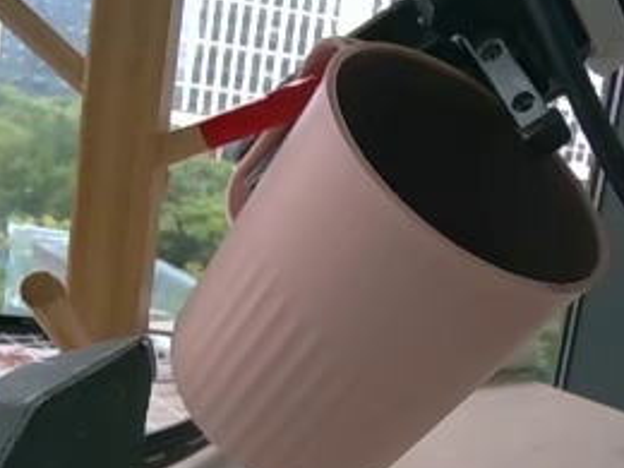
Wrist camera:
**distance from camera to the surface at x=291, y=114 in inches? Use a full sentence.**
The distance between the lens and the surface at x=291, y=114 is 9.5 in.

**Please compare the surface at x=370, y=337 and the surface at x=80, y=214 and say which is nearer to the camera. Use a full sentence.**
In the comparison between the surface at x=370, y=337 and the surface at x=80, y=214, the closer to the camera is the surface at x=370, y=337.

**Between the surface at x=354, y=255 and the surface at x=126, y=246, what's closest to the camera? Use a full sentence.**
Of the surface at x=354, y=255 and the surface at x=126, y=246, the camera is closer to the surface at x=354, y=255.

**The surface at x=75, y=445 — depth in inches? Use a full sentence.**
The surface at x=75, y=445 is at a depth of 3.2 in.

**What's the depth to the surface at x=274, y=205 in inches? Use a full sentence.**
From the viewpoint of this photo, the surface at x=274, y=205 is 8.2 in away.

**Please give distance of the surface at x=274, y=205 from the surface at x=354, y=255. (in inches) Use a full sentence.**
As the crow flies, the surface at x=274, y=205 to the surface at x=354, y=255 is 1.0 in.

